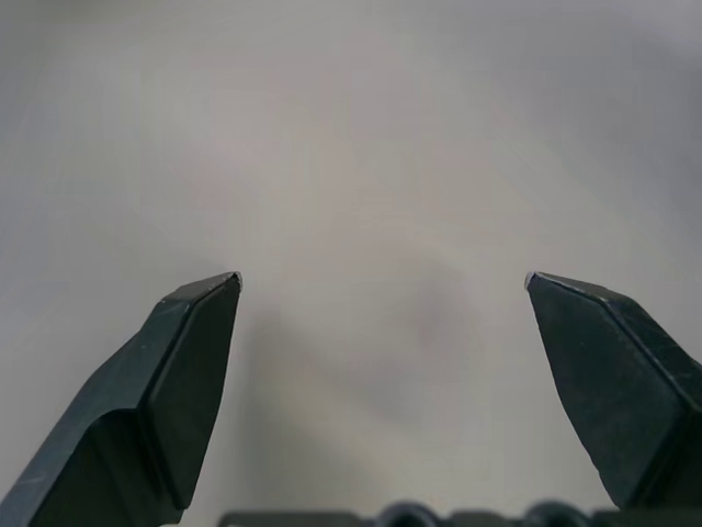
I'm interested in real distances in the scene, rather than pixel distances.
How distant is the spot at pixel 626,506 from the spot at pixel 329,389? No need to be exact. I get 63mm.
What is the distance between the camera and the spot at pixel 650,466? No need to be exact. I'd say 63mm.
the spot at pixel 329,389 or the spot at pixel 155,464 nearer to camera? The spot at pixel 155,464 sits closer.
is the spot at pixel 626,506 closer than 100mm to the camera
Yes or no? yes
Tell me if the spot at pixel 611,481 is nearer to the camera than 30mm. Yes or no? no
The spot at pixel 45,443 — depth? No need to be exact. Its depth is about 57mm.
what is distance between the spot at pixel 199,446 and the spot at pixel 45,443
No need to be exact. Approximately 24mm.
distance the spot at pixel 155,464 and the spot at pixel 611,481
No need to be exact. Close to 73mm.
